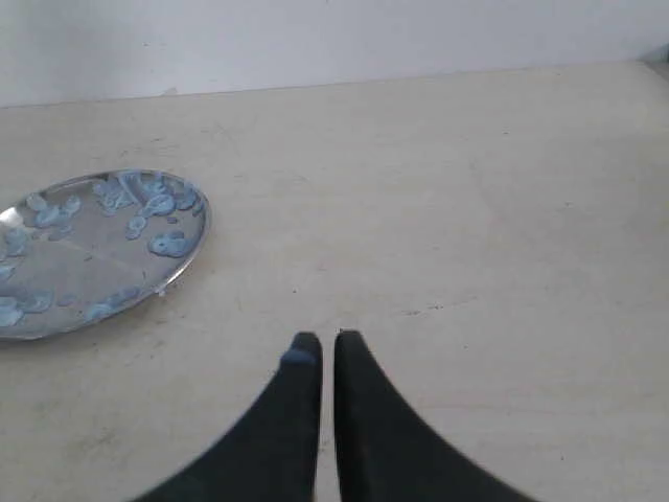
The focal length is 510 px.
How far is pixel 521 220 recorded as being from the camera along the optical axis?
41.3cm

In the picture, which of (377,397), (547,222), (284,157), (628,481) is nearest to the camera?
(377,397)

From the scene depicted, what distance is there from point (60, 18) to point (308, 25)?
0.950 feet

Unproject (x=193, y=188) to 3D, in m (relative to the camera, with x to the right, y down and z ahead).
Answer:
(-0.127, -0.038, 0.471)

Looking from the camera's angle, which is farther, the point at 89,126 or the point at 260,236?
the point at 89,126

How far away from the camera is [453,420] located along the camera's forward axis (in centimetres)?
28.0

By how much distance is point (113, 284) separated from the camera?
39.3 centimetres

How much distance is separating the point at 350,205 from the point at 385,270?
0.091 metres

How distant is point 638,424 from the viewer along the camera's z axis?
0.886 ft

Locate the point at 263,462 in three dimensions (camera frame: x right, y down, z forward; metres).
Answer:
(-0.009, 0.030, 0.067)

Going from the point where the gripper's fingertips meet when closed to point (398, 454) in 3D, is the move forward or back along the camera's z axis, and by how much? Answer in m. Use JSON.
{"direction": "back", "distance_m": 0.050}

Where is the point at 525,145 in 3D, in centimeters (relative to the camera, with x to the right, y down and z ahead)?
(18.7, -8.2, 50.4)

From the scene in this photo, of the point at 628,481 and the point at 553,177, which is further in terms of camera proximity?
the point at 553,177

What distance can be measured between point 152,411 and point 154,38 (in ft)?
1.577

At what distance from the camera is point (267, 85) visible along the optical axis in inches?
26.23

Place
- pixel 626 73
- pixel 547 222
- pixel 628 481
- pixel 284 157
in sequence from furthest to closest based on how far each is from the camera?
pixel 626 73 → pixel 284 157 → pixel 547 222 → pixel 628 481

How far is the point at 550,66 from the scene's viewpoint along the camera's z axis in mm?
653

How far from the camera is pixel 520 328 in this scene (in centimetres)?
32.6

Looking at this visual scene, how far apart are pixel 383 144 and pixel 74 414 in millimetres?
362

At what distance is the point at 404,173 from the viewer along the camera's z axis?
1.589ft

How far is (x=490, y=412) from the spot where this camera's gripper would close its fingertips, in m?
0.195

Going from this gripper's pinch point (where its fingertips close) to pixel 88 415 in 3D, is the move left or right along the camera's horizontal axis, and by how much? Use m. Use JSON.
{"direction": "left", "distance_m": 0.142}

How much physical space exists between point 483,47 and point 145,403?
549 millimetres

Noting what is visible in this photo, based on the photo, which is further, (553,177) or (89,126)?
(89,126)

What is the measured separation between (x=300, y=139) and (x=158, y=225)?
184 millimetres

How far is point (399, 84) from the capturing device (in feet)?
2.143

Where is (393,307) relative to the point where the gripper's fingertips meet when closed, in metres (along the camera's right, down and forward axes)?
(0.041, 0.021, 0.228)
